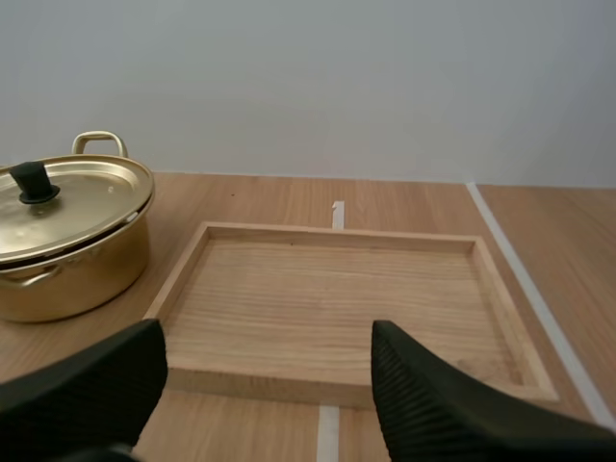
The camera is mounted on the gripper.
Which of the wooden tray seen at (338,290) and the point at (317,390) is the camera farther from?
The wooden tray seen at (338,290).
Which of the pot seen at (68,242) and the point at (103,145) is the camera farther from?
The point at (103,145).
Which of the point at (272,424) and the point at (565,330) is the camera farther from?
The point at (565,330).
Which of the point at (74,159) and the point at (189,125) is the camera farther from?
The point at (189,125).
What is the depth value of the point at (137,256)?
31 cm.
Distance from the wooden tray seen at (338,290) to the pot seen at (68,242)?
20 cm.
Estimate the true distance between the point at (137,256) and the point at (317,390).
19 cm.
